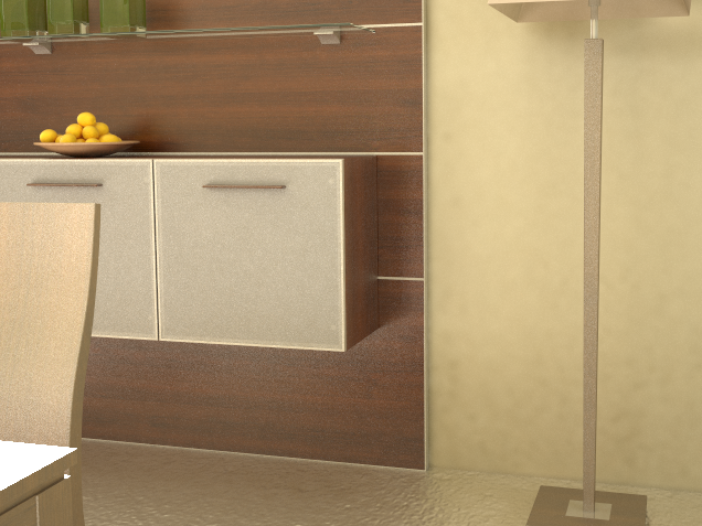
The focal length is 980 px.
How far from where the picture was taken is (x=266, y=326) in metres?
2.97

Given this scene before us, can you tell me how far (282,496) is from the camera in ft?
10.0

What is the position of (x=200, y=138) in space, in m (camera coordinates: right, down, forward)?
(-0.51, -0.43, 3.33)

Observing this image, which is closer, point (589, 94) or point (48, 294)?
point (48, 294)

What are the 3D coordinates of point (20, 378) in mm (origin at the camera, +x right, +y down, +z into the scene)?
(-506, 177, 1526)

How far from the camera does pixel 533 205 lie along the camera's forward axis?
3046 millimetres

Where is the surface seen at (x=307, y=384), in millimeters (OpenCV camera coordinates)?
(-146, 408, 3331)

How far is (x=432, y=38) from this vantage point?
3.07m

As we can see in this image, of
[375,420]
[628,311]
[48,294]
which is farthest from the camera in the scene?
[375,420]

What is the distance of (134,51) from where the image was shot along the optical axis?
336 centimetres

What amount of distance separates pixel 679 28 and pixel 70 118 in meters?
2.08

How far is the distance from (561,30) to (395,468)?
1510 mm

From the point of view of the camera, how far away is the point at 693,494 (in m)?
2.99

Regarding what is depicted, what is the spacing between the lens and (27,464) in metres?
1.03

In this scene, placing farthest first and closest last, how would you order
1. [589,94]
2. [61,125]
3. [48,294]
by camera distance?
[61,125] → [589,94] → [48,294]

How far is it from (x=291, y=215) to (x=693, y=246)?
1208 mm

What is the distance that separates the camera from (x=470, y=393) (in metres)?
3.20

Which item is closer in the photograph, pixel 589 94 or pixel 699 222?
pixel 589 94

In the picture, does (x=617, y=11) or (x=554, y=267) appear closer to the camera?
(x=617, y=11)

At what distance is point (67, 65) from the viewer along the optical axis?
11.3 ft

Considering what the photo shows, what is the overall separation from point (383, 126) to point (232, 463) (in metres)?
1.24

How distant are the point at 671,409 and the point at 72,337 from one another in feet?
6.80

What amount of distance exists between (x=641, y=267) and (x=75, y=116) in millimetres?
2002
